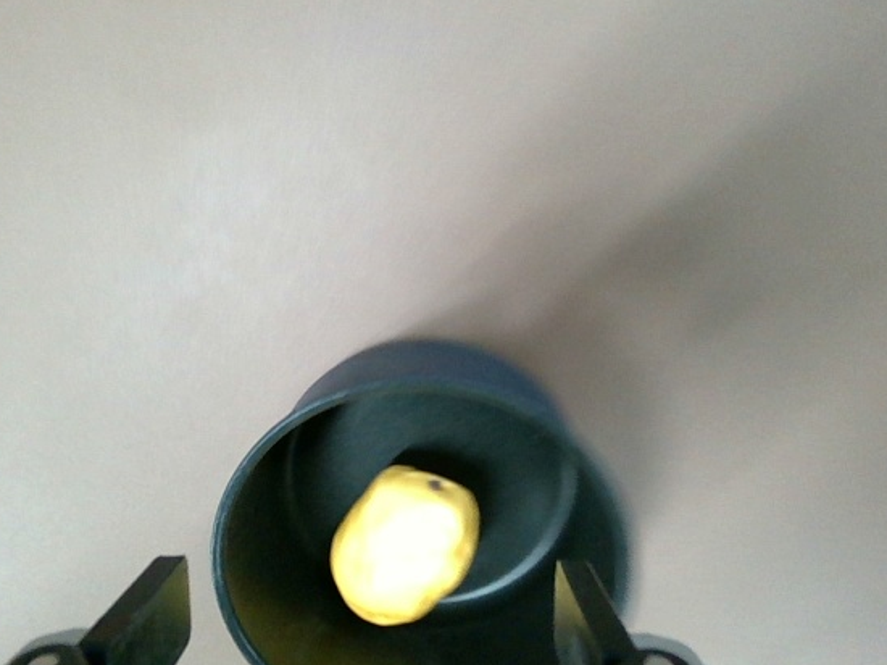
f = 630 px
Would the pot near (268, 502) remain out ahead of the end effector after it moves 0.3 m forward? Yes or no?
no

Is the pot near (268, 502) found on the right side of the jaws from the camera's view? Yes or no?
no

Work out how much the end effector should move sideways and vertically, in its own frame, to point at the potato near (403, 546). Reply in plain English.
It's 0.005 m to the right and 0.041 m down.

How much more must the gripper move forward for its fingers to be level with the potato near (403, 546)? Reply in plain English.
Around 0.106 m forward.

